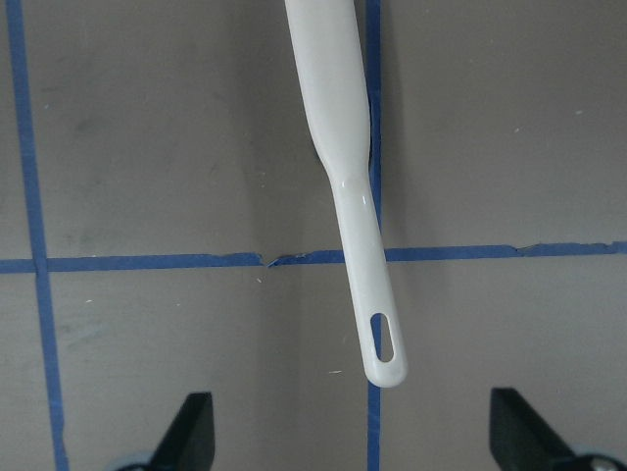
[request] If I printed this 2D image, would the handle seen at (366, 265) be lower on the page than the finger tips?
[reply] no
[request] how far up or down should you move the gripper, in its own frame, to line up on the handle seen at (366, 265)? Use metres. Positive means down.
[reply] -0.032
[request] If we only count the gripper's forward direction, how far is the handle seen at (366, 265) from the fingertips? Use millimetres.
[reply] 103
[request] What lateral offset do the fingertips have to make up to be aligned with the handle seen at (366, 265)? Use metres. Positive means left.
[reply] -0.017
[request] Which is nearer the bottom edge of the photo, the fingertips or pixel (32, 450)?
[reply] pixel (32, 450)
